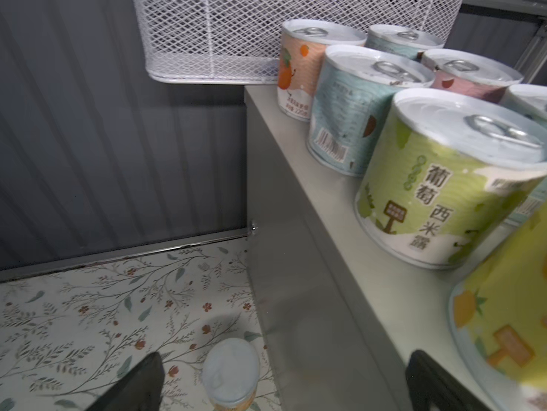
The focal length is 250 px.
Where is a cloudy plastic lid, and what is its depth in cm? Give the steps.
Location: (379, 67)
Opposite edges: (325, 53), (433, 80)
Size in pixels = sqrt((433 - 325)^2 + (80 - 53)^2) = 111 px
True size ≈ 7.1 cm
Depth = focal length * true size / size in pixels = 250 * 7.1 / 111 = 16.0 cm
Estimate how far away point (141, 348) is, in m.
0.415
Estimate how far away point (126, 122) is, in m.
0.401
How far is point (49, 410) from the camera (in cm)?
34.9
